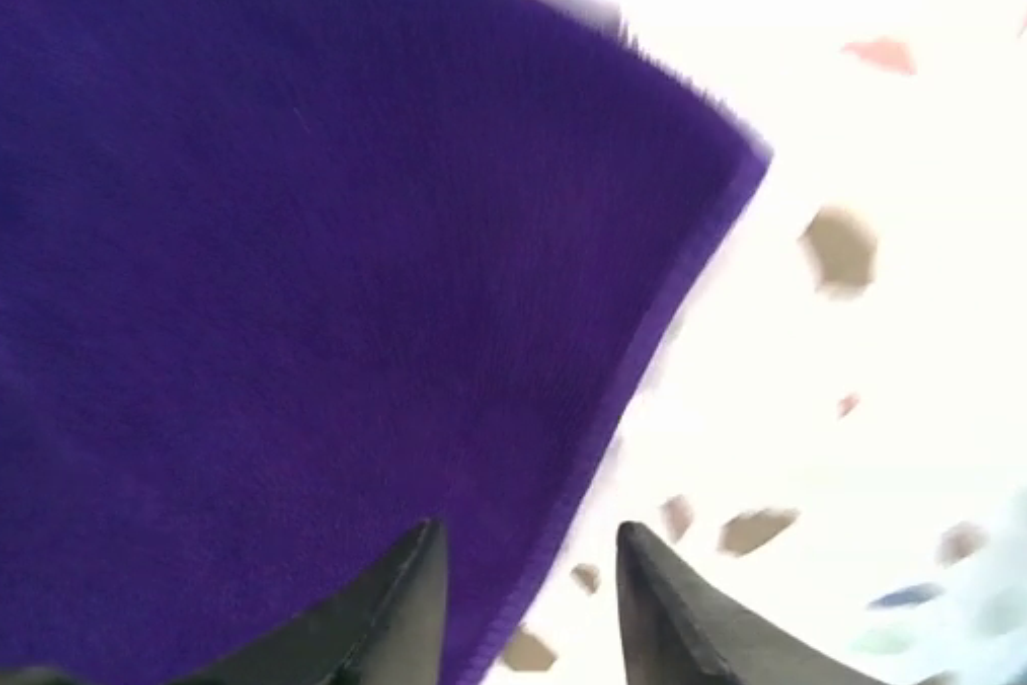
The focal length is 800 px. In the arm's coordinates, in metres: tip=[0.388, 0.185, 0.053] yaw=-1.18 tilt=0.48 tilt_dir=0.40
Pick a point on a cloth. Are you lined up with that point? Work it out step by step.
Cloth: pixel (288, 254)
Where the gripper would land: (532, 456)
Error right in the image: about -0.051 m
Error up in the image: about 0.047 m
Image right, in the arm's axes = (cos(yaw), sin(yaw)) = (cos(-1.18), sin(-1.18)) = (0.381, -0.925)
Image up, in the arm's axes = (-sin(yaw), cos(yaw)) = (0.925, 0.381)
Move = error right * image right + error up * image up = -0.051 * (0.381, -0.925) + 0.047 * (0.925, 0.381) = (0.024, 0.065) m
Goal = tip + move = (0.388, 0.185) + (0.024, 0.065) = (0.412, 0.250) m
Distance to move = sqrt(0.024^2 + 0.065^2) = 0.069 m
Lined up (within 0.02 m)? 0.069 >= 0.02, so no
